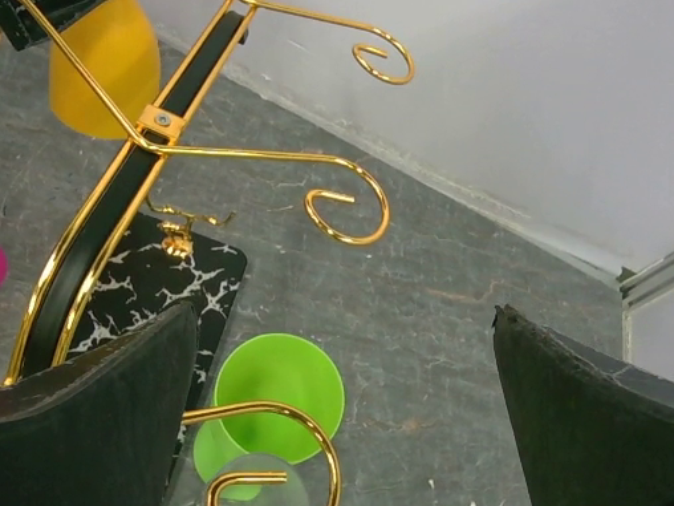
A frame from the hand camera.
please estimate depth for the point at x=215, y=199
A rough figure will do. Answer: 0.59 metres
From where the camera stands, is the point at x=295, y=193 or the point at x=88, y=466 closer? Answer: the point at x=88, y=466
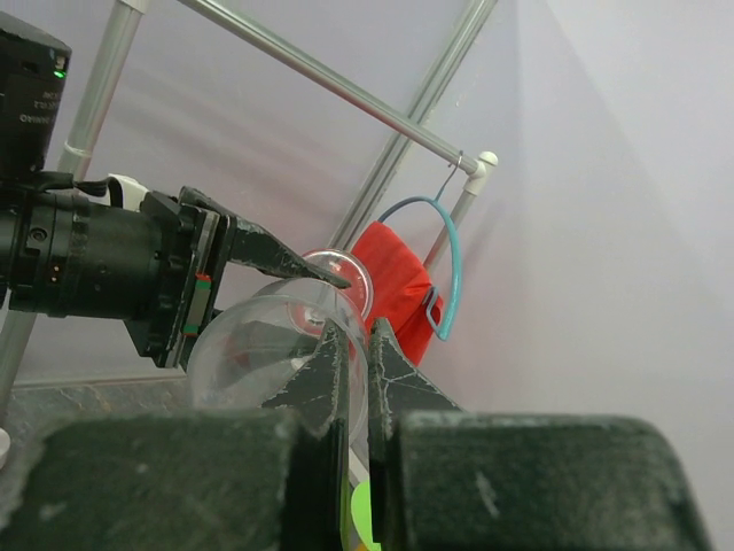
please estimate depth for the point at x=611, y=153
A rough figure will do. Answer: 0.64 metres
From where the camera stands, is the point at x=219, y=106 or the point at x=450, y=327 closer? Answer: the point at x=450, y=327
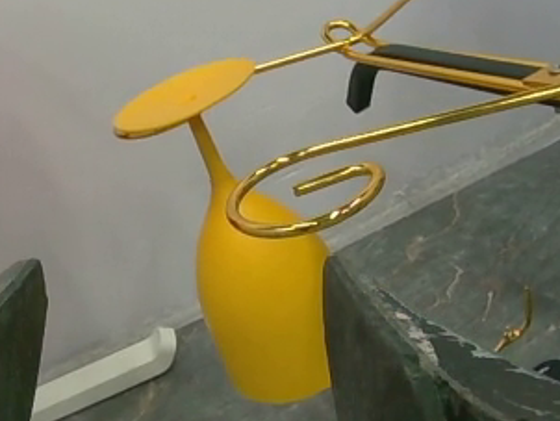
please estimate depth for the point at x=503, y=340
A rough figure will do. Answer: 0.55 metres
